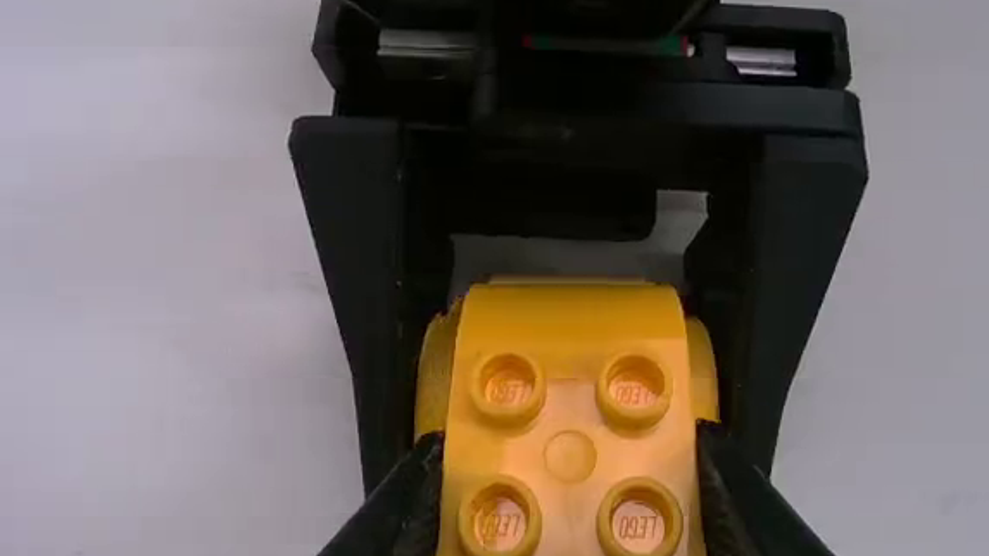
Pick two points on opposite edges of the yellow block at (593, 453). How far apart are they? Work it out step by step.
Physical span ≈ 3.2 cm
Edge pixels: (446, 453), (694, 453)
Span in pixels = 694 − 446 = 248 px
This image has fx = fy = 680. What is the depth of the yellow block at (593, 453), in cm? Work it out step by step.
Depth = focal length × physical span / span in pixels = 680 × 3.2 / 248 = 8.8 cm
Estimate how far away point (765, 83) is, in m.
0.125
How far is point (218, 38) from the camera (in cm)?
23.7
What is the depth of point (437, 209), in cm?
14.2
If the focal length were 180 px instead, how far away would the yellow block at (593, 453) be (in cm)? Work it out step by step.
Depth = focal length × physical span / span in pixels = 180 × 3.2 / 248 = 2.3 cm
